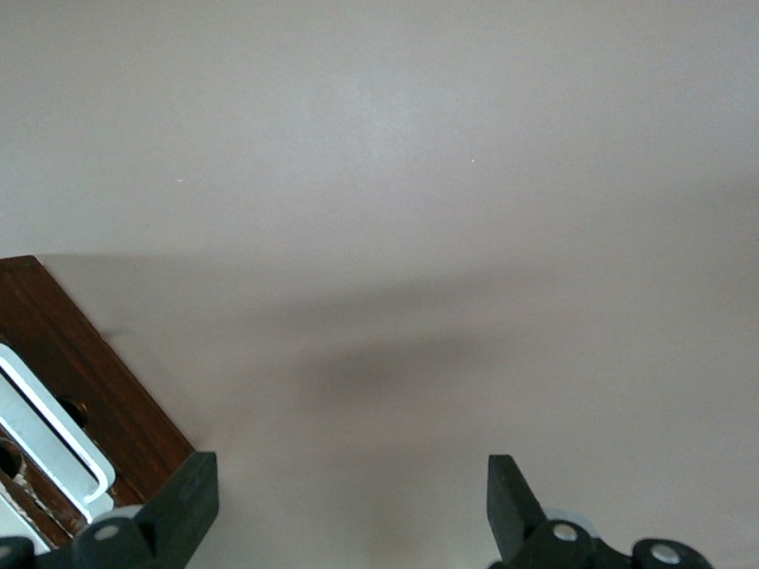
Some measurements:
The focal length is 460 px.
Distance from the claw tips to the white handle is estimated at 0.383m.
